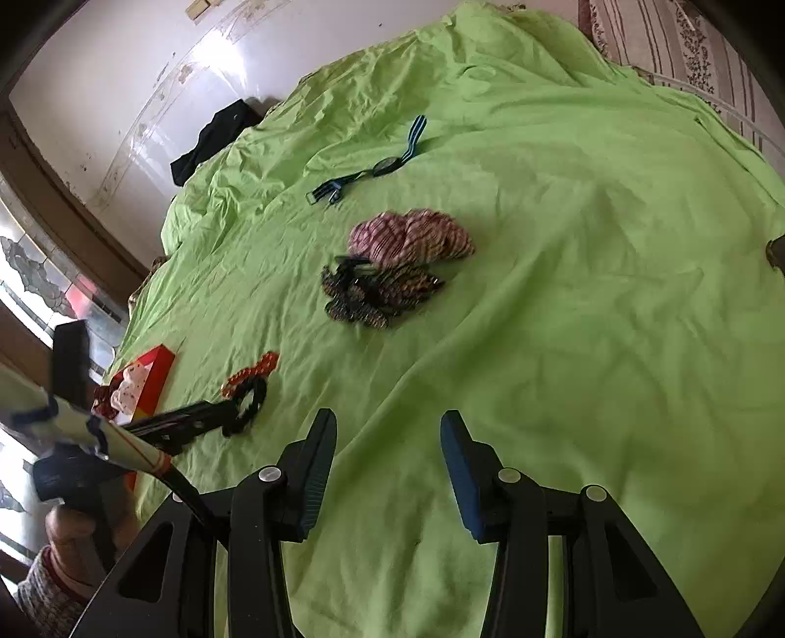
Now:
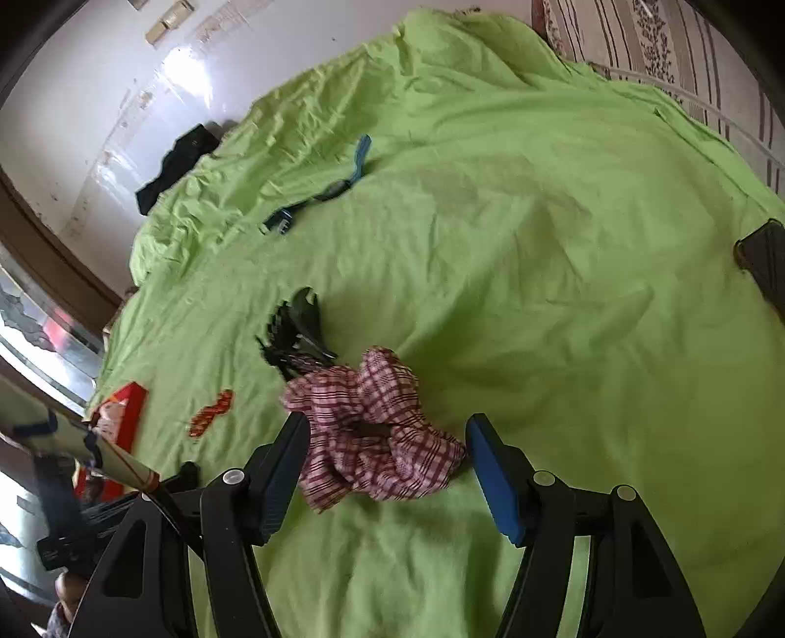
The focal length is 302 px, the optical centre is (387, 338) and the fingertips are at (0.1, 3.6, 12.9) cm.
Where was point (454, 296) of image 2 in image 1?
[530, 260]
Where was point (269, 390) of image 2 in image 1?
[323, 349]
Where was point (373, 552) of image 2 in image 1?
[448, 513]
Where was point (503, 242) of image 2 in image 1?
[571, 218]
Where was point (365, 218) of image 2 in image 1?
[424, 192]
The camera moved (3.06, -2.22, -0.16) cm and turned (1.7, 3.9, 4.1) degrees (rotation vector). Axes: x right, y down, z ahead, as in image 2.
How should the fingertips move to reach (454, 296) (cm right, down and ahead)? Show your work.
Match in image 1: (530, 260)
Lens distortion: too large to triangulate
Depth: about 16.1 cm
Right of the camera = (x - centre x) * depth / focal length = (454 - 387) * 16.1 / 302 = 3.6 cm
Down from the camera = (y - centre y) * depth / focal length = (296 - 338) * 16.1 / 302 = -2.2 cm
From the fingertips = (right, down, depth) - fingertips = (3.6, -2.2, 16.1) - (0.1, 3.6, 12.9) = (3.5, -5.8, 3.2) cm
If I closed now, would that point be between the fingertips? no
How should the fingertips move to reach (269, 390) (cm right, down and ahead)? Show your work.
Match in image 1: (323, 349)
Lens distortion: too large to triangulate
Depth: about 22.3 cm
Right of the camera: about -9.3 cm
Down from the camera: about 4.1 cm
From the fingertips = (right, down, depth) - fingertips = (-9.3, 4.1, 22.3) - (0.1, 3.6, 12.9) = (-9.4, 0.5, 9.4) cm
If I closed now, would that point be between the fingertips? no
